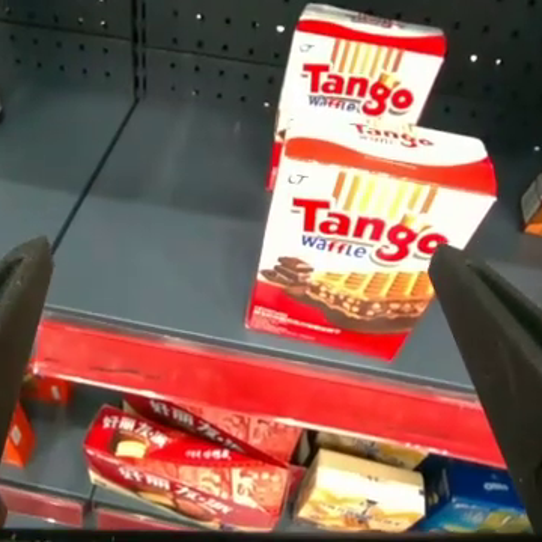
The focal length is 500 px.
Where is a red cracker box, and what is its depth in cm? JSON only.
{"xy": [187, 475], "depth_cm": 58.6}
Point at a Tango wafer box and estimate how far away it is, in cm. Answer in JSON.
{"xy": [384, 194], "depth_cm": 23.4}
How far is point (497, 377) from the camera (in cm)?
9.5
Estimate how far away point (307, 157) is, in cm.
23.1
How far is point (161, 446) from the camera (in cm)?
60.1
